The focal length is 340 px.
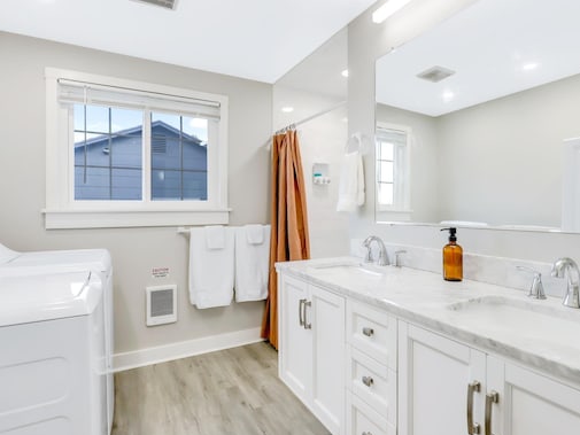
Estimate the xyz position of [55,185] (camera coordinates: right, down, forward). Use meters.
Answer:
(-1.62, -0.23, 2.49)

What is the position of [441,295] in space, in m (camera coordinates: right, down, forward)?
(0.54, 0.28, 1.20)

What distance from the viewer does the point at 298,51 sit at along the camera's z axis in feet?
8.28

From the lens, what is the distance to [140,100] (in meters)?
2.76

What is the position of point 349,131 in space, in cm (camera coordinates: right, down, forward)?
(39, -55, 217)

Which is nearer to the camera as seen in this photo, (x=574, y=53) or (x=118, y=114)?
(x=574, y=53)

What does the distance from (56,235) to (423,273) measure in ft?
7.95

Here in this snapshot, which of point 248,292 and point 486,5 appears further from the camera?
point 248,292

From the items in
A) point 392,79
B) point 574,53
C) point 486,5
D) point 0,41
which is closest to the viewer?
point 574,53

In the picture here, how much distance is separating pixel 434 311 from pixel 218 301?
87.3 inches

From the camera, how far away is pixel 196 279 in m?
2.87

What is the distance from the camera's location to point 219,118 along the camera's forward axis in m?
3.02

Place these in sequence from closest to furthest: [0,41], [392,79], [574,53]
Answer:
[574,53], [392,79], [0,41]

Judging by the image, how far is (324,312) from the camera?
1.53 metres

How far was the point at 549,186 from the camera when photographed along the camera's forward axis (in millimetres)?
1147

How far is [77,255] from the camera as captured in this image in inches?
86.1

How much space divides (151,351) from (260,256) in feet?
3.68

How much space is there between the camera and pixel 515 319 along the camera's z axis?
109 cm

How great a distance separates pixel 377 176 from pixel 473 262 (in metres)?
0.75

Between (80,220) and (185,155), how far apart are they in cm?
93

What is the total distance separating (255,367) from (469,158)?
2.12 meters

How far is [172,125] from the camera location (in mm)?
2955

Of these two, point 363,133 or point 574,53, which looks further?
point 363,133
